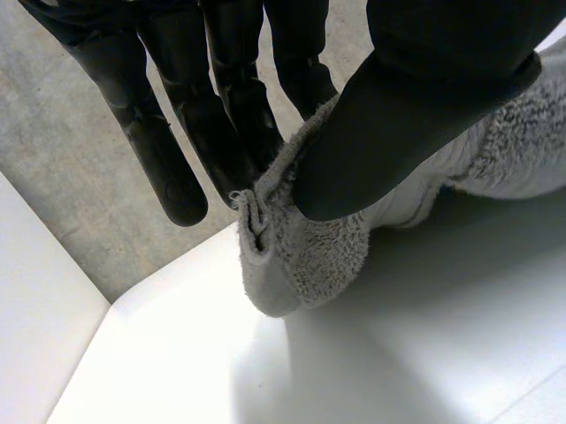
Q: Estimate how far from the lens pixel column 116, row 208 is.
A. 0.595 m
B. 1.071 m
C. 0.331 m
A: A
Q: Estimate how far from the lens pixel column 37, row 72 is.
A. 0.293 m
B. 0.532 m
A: B
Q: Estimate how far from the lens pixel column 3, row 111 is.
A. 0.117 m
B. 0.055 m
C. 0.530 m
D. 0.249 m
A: C
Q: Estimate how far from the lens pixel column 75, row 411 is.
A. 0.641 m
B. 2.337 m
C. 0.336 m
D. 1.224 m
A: C
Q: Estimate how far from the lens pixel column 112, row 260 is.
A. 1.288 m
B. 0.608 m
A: B
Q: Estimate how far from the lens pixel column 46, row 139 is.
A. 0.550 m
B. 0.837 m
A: A
